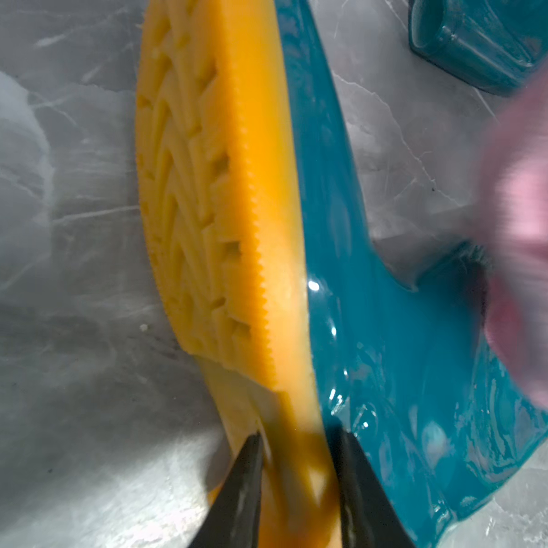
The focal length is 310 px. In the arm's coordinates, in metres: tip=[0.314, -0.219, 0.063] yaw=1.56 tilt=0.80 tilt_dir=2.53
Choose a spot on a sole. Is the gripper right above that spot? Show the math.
Sole: at (220, 202)
Going straight down, the gripper lands at: (251, 410)
Gap right in the picture ≈ -0.037 m
Gap up in the picture ≈ 0.059 m
Picture right, in the arm's axes = (cos(yaw), sin(yaw)) = (cos(1.56), sin(1.56)) = (0.011, 1.000)
Picture up, in the arm's axes = (-sin(yaw), cos(yaw)) = (-1.000, 0.011)
Move = gap right × picture right + gap up × picture up = -0.037 × (0.011, 1.000) + 0.059 × (-1.000, 0.011) = (-0.059, -0.036) m
Goal = tip + move = (0.314, -0.219) + (-0.059, -0.036) = (0.255, -0.255) m
Distance to move = √((-0.059)² + (-0.036)²) = 0.069 m
Lined up (within 0.02 m)? 0.069 ≥ 0.02, so no
